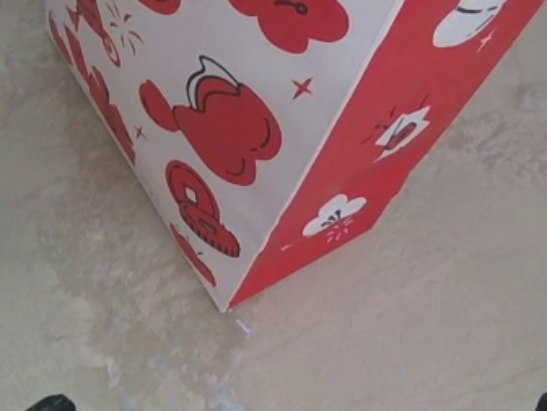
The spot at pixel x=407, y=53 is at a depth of 19.0 centimetres.
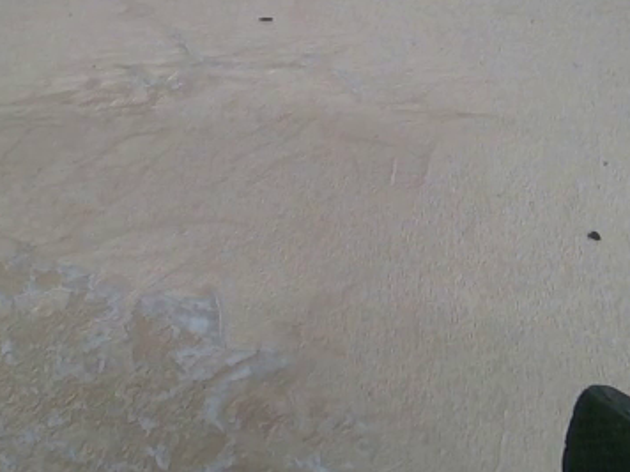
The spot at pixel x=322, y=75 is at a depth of 23.5 centimetres.
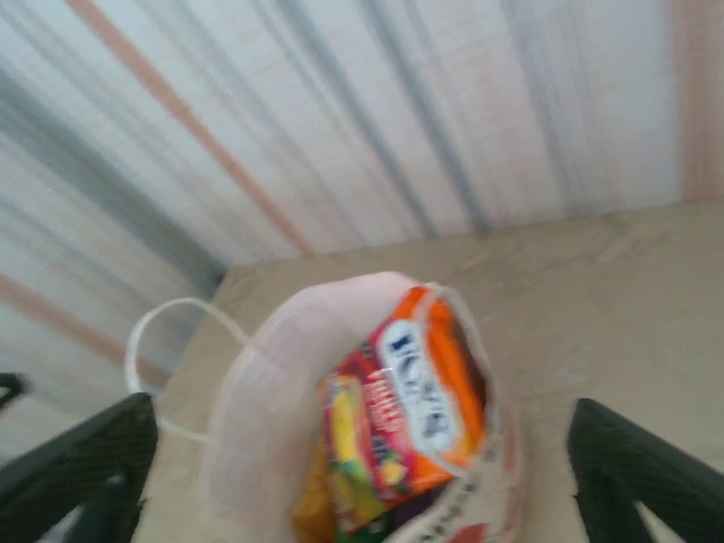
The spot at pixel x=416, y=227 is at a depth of 71.8 centimetres.
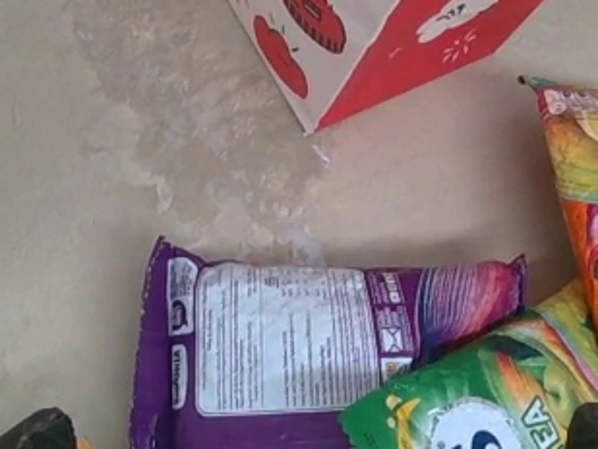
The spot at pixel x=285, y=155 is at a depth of 32.2 centimetres.
